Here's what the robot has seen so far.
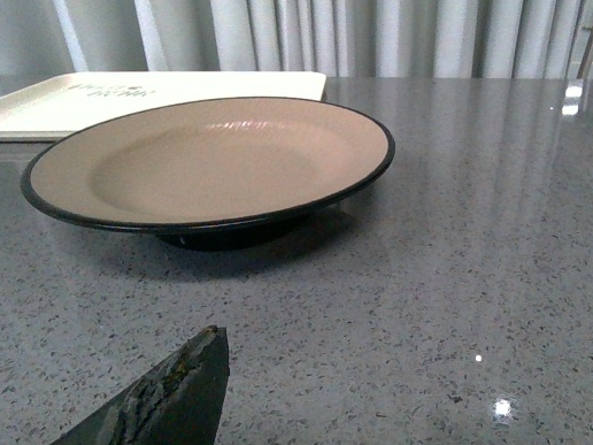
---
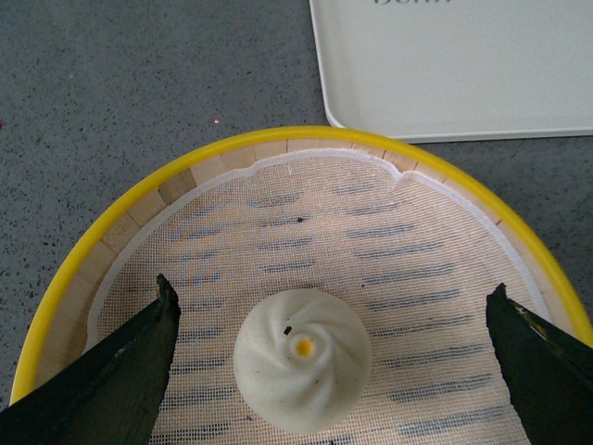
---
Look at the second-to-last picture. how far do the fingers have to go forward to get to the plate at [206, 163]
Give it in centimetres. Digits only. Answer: 25.4
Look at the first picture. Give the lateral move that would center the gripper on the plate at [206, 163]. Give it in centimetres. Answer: 13.2 left
